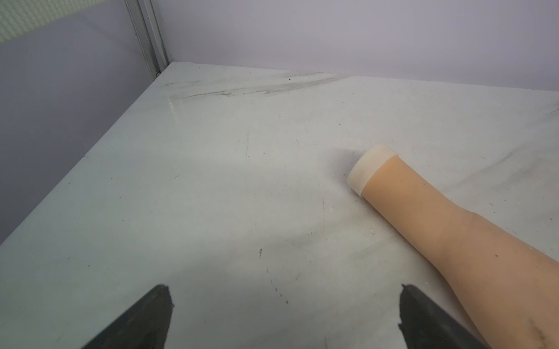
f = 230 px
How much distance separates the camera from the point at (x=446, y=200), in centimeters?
around 17.6 cm
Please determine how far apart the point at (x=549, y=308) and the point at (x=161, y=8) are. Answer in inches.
around 21.7 in
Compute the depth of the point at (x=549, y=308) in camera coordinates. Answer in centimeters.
around 13.3 cm
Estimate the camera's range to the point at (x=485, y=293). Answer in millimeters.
around 136 mm
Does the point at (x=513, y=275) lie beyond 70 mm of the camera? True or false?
true
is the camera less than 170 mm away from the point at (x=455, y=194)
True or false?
false
